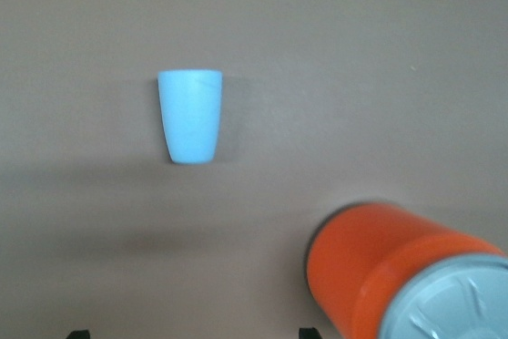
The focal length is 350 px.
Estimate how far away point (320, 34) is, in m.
0.452
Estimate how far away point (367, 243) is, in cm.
38.3
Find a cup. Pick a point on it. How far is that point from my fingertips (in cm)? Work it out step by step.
Where the fingertips would meet: at (195, 333), depth ≈ 16.4 cm
Cup: at (189, 90), depth ≈ 39.2 cm
Ahead = object depth − fingertip depth = 39.2 − 16.4 = 22.8 cm
Right of the fingertips ≈ -2.2 cm
Down from the fingertips ≈ -18.8 cm
Straight-line distance = √(ahead² + right² + down²) = √(22.8² + (-2.2)² + (-18.8)²) = 29.6 cm
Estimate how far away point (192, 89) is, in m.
0.392
